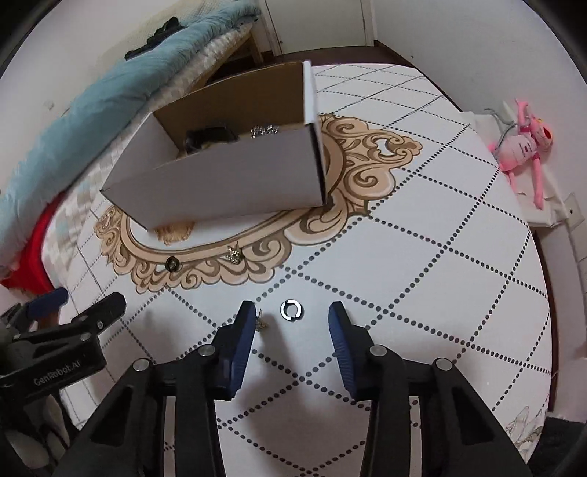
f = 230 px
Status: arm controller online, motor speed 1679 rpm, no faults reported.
What's the distance to the sparkly silver earring at pixel <234, 253> from the camera position? ~15.8cm
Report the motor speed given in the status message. The motor speed is 1679 rpm.
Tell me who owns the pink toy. The photo doesn't show who owns the pink toy, so I can't tell.
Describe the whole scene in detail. An open box, white on the outside and brown inside, sits on a white surface with dotted diagonal lines and a tan scroll pattern, with several tiny pieces of what looks like jewelry in front of it. Black gripper fingers reach in from the bottom, and another black gripper is at the left edge. Light blue and red fabric lies on the left, and a pink toy is on the right near the wall.
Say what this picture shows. The picture shows black gripper fingers over a patterned white tabletop with a few tiny shiny items and an open box.
